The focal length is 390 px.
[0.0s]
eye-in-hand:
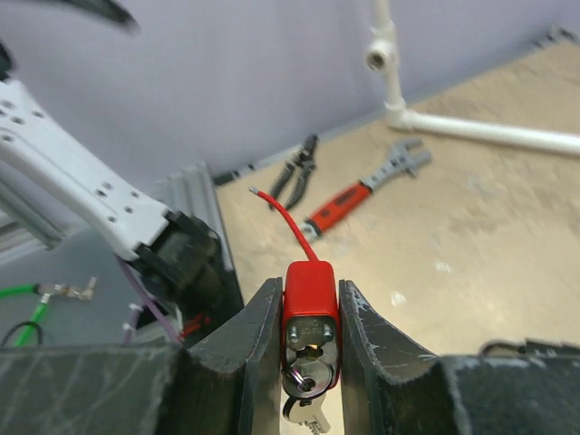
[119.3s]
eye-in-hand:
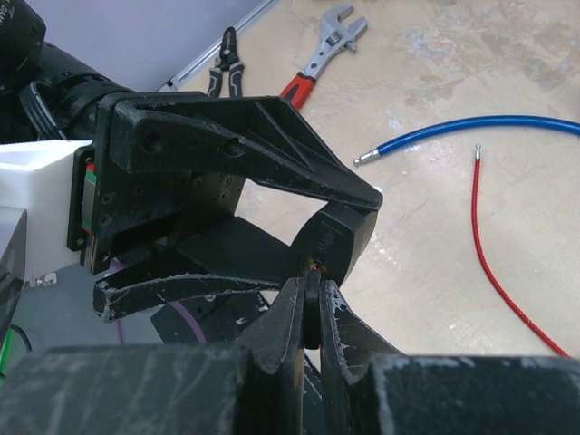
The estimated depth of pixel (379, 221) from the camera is 17.7 in.
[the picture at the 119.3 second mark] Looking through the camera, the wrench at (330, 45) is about 21.1 in away.
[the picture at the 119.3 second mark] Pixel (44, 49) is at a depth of 8.6 in.
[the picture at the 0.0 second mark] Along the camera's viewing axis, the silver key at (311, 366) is 4.6 in out.
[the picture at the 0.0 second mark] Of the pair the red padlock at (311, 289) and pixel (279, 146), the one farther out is pixel (279, 146).
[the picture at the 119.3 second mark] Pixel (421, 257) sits 16.6 in from the camera.
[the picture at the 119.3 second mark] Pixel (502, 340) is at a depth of 14.6 in.
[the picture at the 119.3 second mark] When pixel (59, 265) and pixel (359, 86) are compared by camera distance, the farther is pixel (359, 86).
